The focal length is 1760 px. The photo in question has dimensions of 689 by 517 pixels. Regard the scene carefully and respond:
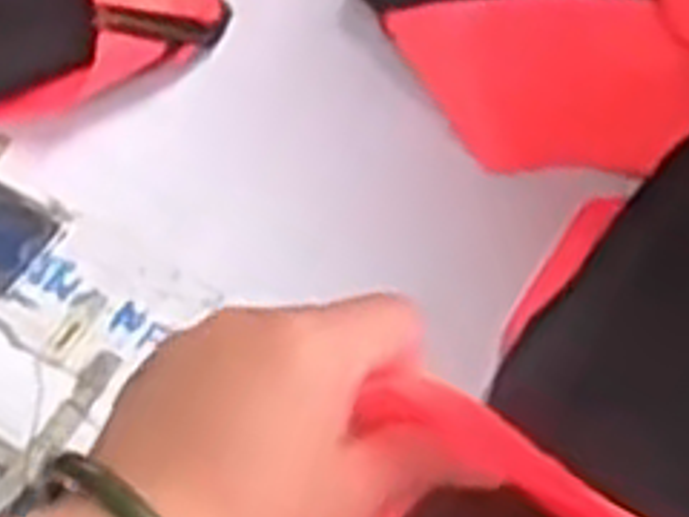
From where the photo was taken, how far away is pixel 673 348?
62.2 cm

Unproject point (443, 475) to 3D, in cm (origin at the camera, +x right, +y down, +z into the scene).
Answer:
(2.7, 6.0, 49.7)

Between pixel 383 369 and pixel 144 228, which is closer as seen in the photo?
pixel 383 369

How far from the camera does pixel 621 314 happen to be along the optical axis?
2.077 feet

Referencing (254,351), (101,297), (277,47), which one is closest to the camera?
(254,351)

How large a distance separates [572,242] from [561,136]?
45 millimetres

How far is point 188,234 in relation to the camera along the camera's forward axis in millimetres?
684

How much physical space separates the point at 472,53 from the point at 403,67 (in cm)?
3.8

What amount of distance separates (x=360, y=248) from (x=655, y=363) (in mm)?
127

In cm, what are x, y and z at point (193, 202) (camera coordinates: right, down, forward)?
(-6.0, -2.2, 69.5)

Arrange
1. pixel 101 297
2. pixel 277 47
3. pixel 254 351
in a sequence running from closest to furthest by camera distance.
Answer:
pixel 254 351 < pixel 101 297 < pixel 277 47

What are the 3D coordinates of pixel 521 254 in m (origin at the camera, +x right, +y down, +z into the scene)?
(0.067, -0.002, 0.681)

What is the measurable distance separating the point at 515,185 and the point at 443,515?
0.171m

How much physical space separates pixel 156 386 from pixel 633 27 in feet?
0.939

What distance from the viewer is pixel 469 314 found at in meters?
0.670

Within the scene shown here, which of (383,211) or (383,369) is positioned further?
(383,211)

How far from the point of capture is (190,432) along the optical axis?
457mm

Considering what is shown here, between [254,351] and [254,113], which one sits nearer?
[254,351]

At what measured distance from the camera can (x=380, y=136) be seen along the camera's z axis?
0.716m

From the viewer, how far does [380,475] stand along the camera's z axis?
0.487 m

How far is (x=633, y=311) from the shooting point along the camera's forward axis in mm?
631

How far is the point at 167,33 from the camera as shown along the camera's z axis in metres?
0.689
